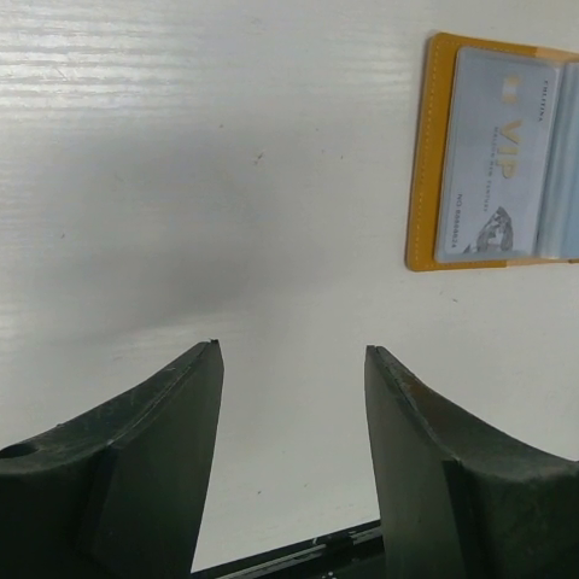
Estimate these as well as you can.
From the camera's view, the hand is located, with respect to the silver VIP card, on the left.
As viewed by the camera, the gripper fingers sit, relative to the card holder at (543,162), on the left.
